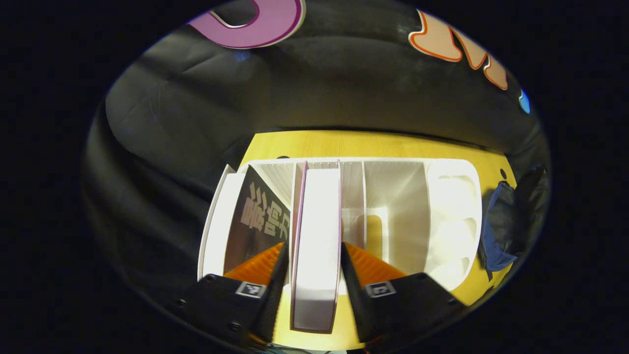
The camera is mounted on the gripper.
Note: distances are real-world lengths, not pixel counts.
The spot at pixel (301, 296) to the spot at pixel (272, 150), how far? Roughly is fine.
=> 39 centimeters.
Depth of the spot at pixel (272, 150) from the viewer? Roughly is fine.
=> 41 centimeters.
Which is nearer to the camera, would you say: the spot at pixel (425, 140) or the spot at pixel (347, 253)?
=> The spot at pixel (347, 253).
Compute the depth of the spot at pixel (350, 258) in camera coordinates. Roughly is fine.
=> 11 centimeters.
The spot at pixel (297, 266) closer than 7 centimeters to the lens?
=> No.
